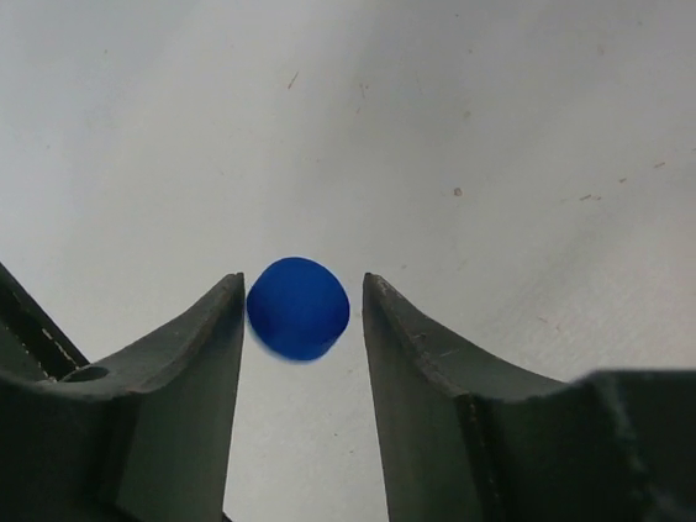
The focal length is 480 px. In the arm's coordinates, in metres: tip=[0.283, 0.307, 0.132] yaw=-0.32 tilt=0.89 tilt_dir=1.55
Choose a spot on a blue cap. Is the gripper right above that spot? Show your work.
Blue cap: at (298, 307)
Where the gripper would land: (308, 282)
Error right in the image ≈ -0.002 m
Error up in the image ≈ -0.008 m
Image right, in the arm's axes = (cos(yaw), sin(yaw)) = (cos(-0.32), sin(-0.32)) = (0.949, -0.315)
Image up, in the arm's axes = (-sin(yaw), cos(yaw)) = (0.315, 0.949)
Move = error right × image right + error up × image up = -0.002 × (0.949, -0.315) + (-0.008) × (0.315, 0.949) = (-0.004, -0.007) m
New position = tip + move = (0.283, 0.307) + (-0.004, -0.007) = (0.279, 0.300) m
Distance to move = √((-0.004)² + (-0.007)²) = 0.008 m
Lined up (within 0.02 m)? 0.008 < 0.02, so yes
